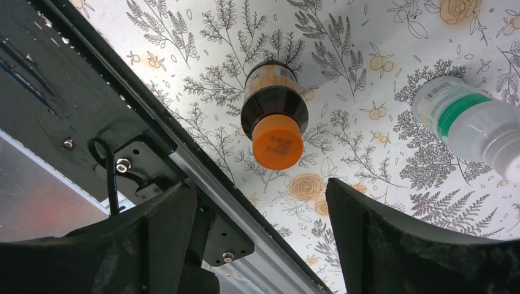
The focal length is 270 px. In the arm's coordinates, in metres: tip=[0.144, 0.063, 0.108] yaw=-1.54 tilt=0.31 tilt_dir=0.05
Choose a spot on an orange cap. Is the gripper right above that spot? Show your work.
Orange cap: pixel (276, 133)
Spot straight below the gripper: (263, 107)
Offset right in the image: about 0.008 m
Offset up in the image: about 0.027 m (measured in the arm's xy plane; from this camera angle, the point appears below the landing spot)
Image right, in the arm's axes = (cos(yaw), sin(yaw)) = (cos(-1.54), sin(-1.54)) = (0.031, -1.000)
Image up, in the arm's axes = (-sin(yaw), cos(yaw)) = (1.000, 0.031)
Move = offset right * image right + offset up * image up = 0.008 * (0.031, -1.000) + 0.027 * (1.000, 0.031) = (0.027, -0.007) m
Goal = tip + move = (0.144, 0.063) + (0.027, -0.007) = (0.171, 0.056) m
Length of the move = sqrt(0.027^2 + (-0.007)^2) = 0.028 m
Lined up (within 0.02 m)? 0.028 >= 0.02, so no
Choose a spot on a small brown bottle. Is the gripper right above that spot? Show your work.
Small brown bottle: pixel (275, 113)
Spot straight below the gripper: (263, 107)
Offset right in the image: about 0.008 m
Offset up in the image: about 0.032 m (measured in the arm's xy plane; from this camera angle, the point appears below the landing spot)
Image right, in the arm's axes = (cos(yaw), sin(yaw)) = (cos(-1.54), sin(-1.54)) = (0.031, -1.000)
Image up, in the arm's axes = (-sin(yaw), cos(yaw)) = (1.000, 0.031)
Move = offset right * image right + offset up * image up = 0.008 * (0.031, -1.000) + 0.032 * (1.000, 0.031) = (0.032, -0.007) m
Goal = tip + move = (0.144, 0.063) + (0.032, -0.007) = (0.176, 0.056) m
Length of the move = sqrt(0.032^2 + (-0.007)^2) = 0.033 m
Lined up (within 0.02 m)? 0.033 >= 0.02, so no
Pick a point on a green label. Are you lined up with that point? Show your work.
Green label: pixel (473, 99)
Spot straight below the gripper: (263, 107)
Offset right in the image: about 0.148 m
Offset up in the image: about 0.024 m
Image right, in the arm's axes = (cos(yaw), sin(yaw)) = (cos(-1.54), sin(-1.54)) = (0.031, -1.000)
Image up, in the arm's axes = (-sin(yaw), cos(yaw)) = (1.000, 0.031)
Move = offset right * image right + offset up * image up = 0.148 * (0.031, -1.000) + 0.024 * (1.000, 0.031) = (0.029, -0.147) m
Goal = tip + move = (0.144, 0.063) + (0.029, -0.147) = (0.173, -0.084) m
Length of the move = sqrt(0.029^2 + (-0.147)^2) = 0.150 m
Lined up (within 0.02 m)? 0.150 >= 0.02, so no
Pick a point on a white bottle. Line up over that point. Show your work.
White bottle: pixel (473, 120)
Spot straight below the gripper: (263, 107)
Offset right in the image: about 0.141 m
Offset up in the image: about 0.017 m (measured in the arm's xy plane; from this camera angle, the point appears below the landing spot)
Image right, in the arm's axes = (cos(yaw), sin(yaw)) = (cos(-1.54), sin(-1.54)) = (0.031, -1.000)
Image up, in the arm's axes = (-sin(yaw), cos(yaw)) = (1.000, 0.031)
Move = offset right * image right + offset up * image up = 0.141 * (0.031, -1.000) + 0.017 * (1.000, 0.031) = (0.021, -0.140) m
Goal = tip + move = (0.144, 0.063) + (0.021, -0.140) = (0.165, -0.077) m
Length of the move = sqrt(0.021^2 + (-0.140)^2) = 0.142 m
Already lined up (within 0.02 m)? 0.142 >= 0.02, so no
